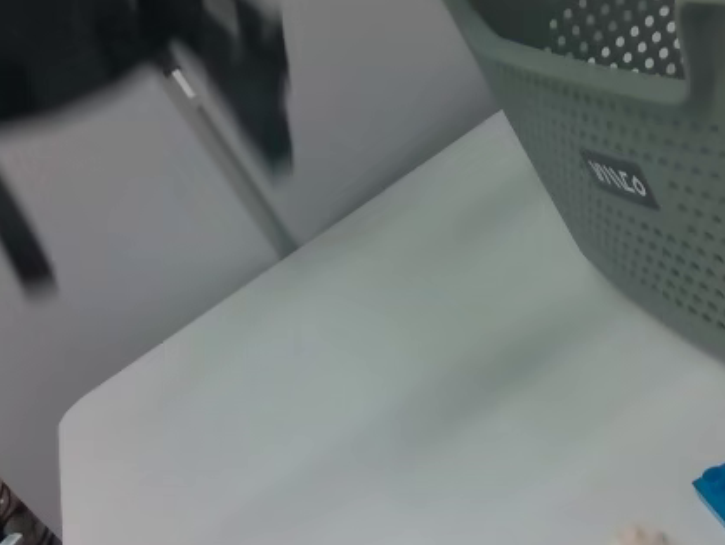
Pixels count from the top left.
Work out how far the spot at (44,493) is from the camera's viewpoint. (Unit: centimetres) 88.5
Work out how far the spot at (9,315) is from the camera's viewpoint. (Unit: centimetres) 82.3
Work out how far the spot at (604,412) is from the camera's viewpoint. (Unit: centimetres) 47.3
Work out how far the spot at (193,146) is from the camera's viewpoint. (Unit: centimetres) 81.2
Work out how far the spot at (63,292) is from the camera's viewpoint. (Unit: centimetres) 82.6
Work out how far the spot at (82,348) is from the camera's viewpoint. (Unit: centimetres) 84.7
